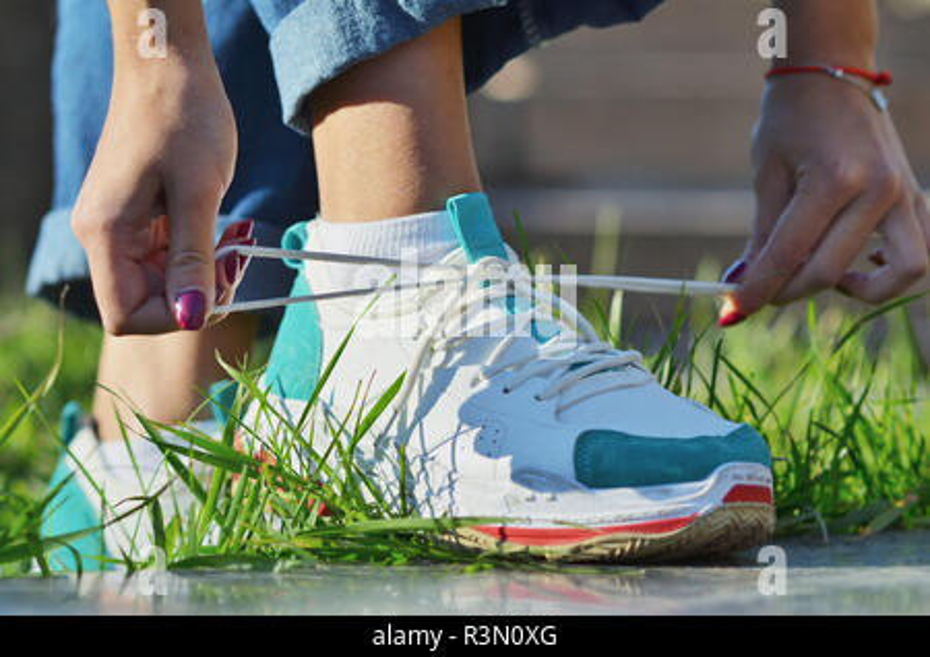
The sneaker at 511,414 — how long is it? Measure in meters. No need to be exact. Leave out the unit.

0.24

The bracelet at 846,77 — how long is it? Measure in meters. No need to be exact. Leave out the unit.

0.06

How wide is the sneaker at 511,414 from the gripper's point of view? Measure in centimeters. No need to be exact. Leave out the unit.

12

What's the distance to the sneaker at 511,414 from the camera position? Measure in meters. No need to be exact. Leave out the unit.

0.88

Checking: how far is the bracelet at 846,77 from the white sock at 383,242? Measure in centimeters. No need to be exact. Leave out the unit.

29

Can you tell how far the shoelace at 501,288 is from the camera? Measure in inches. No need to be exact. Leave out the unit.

36

